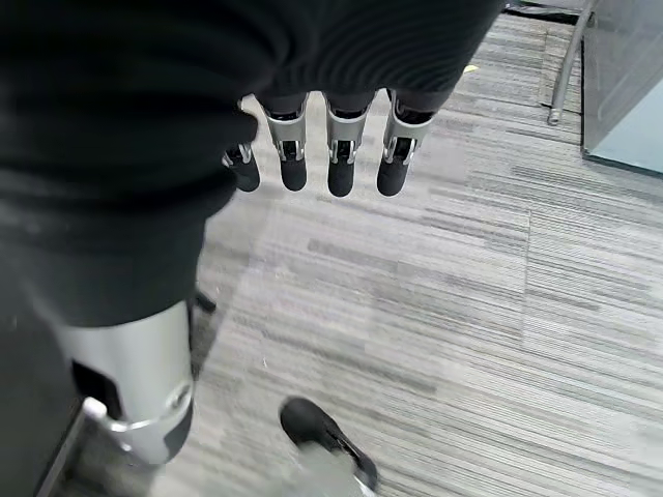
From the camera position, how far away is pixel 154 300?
7.1 centimetres

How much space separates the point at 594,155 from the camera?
744 mm

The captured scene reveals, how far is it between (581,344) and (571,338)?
1.8 centimetres

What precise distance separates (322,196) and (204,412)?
1.671ft

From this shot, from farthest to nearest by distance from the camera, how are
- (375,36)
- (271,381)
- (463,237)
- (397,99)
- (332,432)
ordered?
(463,237), (271,381), (332,432), (397,99), (375,36)

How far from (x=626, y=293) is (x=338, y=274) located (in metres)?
0.539

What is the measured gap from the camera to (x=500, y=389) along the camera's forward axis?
1.853 feet

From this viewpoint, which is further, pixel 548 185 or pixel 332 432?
pixel 548 185

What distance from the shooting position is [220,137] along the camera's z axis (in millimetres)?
67

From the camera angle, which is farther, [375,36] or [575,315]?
[575,315]

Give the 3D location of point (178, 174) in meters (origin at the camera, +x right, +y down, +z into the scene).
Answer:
(-0.027, -0.017, 0.063)

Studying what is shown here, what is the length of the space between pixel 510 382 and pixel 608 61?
768 millimetres

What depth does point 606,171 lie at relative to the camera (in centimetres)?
72.3

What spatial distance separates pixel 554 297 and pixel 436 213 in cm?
27.2

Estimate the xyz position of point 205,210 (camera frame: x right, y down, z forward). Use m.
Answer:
(-0.025, -0.012, 0.073)

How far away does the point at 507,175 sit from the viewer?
740mm

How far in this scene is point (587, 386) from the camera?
556 millimetres

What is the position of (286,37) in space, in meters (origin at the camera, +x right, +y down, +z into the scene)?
(-0.006, -0.043, 0.062)

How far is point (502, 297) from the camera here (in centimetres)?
62.9

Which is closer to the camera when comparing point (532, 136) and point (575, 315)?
point (575, 315)

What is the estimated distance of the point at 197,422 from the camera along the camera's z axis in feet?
1.929

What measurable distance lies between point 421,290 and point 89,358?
63.1 cm

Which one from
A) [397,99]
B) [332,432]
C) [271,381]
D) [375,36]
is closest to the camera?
[375,36]
